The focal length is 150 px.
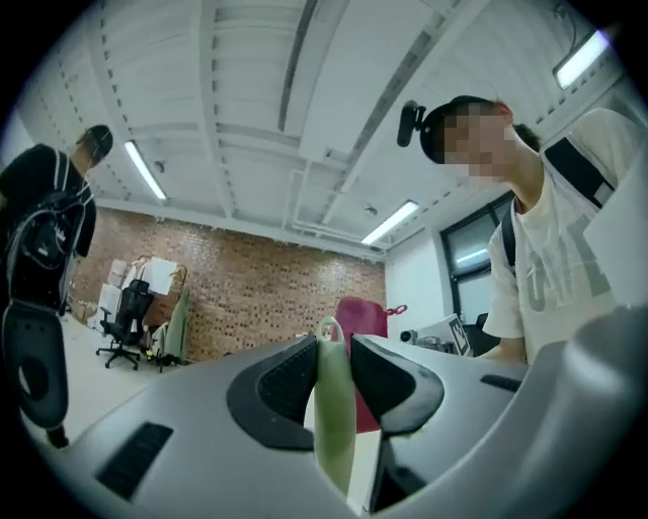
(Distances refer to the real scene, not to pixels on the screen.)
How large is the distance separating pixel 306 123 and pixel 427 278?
8.644ft

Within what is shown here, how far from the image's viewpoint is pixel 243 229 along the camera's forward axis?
2595 mm

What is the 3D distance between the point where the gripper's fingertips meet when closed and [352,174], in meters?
1.91

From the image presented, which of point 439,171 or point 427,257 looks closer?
point 439,171

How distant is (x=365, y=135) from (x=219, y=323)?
3206 mm

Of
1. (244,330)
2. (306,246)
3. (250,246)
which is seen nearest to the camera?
(244,330)

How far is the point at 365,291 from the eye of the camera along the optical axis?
3.03 meters

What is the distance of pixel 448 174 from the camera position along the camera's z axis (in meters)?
1.61

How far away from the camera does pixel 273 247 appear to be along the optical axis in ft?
8.88

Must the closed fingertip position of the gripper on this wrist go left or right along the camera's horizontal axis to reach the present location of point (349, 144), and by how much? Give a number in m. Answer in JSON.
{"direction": "right", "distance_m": 0.174}

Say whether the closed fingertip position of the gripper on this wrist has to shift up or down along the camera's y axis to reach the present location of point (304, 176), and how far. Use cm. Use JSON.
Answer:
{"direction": "up", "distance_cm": 99.3}

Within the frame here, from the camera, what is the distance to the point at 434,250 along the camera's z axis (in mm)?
2201

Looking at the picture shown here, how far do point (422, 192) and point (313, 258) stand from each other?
2.18 meters

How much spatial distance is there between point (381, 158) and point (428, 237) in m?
1.57

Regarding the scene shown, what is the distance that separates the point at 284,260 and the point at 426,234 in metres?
2.58

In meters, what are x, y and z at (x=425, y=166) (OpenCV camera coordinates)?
(1.224, -1.177, 1.591)

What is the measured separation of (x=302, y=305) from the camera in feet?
8.31

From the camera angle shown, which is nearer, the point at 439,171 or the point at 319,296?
the point at 439,171

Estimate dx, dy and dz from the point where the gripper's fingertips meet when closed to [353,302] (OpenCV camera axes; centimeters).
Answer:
(2.0, -0.2, 6.3)

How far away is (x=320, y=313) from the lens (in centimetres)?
258.6

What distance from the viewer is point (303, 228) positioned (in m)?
2.65

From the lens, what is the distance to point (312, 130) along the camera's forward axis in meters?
1.09

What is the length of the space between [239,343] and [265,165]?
2620 millimetres

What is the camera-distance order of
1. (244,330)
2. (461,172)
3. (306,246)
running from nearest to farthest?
(461,172), (244,330), (306,246)

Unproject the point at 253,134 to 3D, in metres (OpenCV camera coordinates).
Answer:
(-0.877, -1.433, 1.360)

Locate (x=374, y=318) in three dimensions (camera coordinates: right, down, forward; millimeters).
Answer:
(50, 68, 163)
